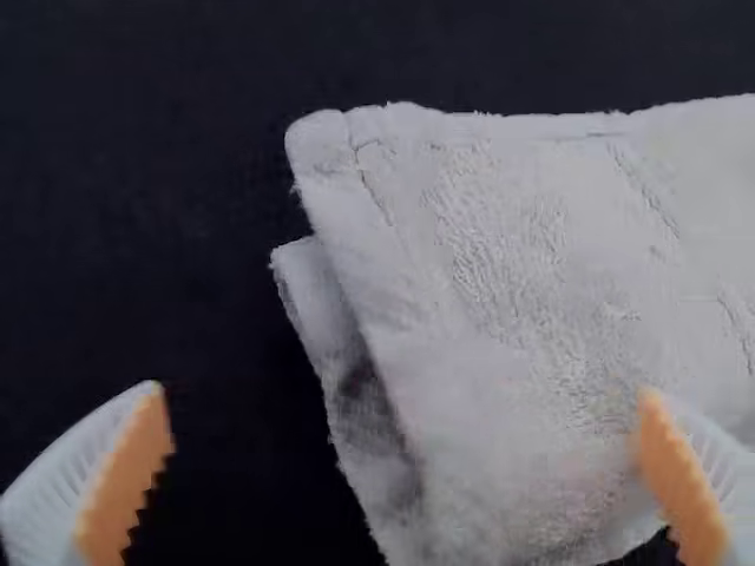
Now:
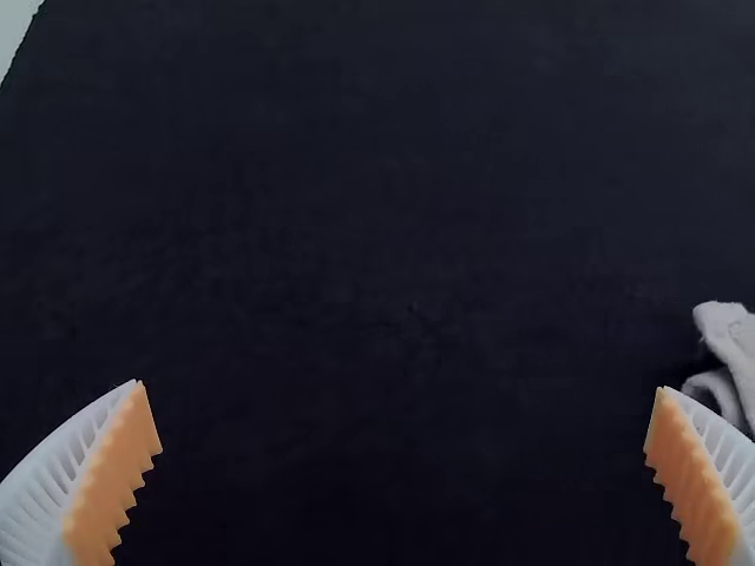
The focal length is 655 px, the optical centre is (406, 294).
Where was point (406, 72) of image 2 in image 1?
out of view
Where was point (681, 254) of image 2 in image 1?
[498, 20]
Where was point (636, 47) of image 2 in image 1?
out of view
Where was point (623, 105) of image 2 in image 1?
out of view
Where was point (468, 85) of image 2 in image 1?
out of view
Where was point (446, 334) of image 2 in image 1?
[117, 208]
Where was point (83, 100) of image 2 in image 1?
out of view
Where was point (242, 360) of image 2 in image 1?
out of view
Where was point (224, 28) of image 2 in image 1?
out of view
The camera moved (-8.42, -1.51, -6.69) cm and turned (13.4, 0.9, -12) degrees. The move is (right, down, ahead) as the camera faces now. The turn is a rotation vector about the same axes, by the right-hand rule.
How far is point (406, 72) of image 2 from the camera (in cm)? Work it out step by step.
Same point in image 1: out of view, so can't triangulate
Estimated depth ≈ 28.1 cm
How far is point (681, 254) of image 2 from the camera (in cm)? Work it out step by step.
Same point in image 1: (498, 20)
Lens distortion: too large to triangulate
Estimated depth ≈ 26.8 cm
